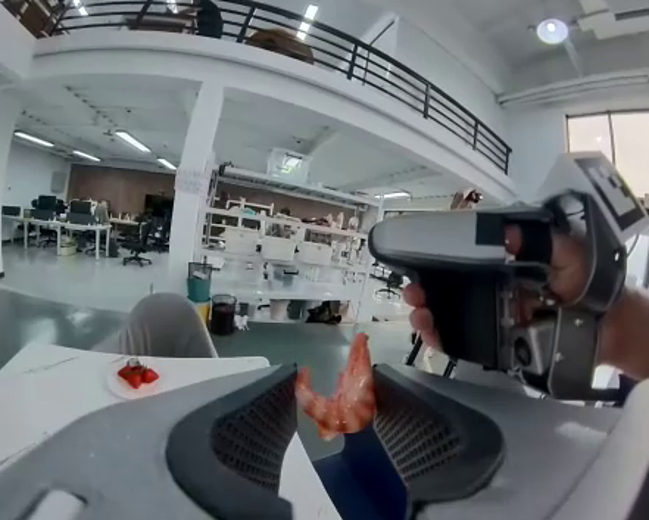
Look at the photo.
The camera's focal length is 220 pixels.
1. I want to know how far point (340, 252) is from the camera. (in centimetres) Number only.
269.5
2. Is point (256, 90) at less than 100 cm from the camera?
no
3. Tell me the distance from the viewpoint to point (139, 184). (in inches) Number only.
215.3
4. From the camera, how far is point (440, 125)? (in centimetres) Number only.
290.8
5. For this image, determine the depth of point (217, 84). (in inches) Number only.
66.0
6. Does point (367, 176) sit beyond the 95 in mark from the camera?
yes
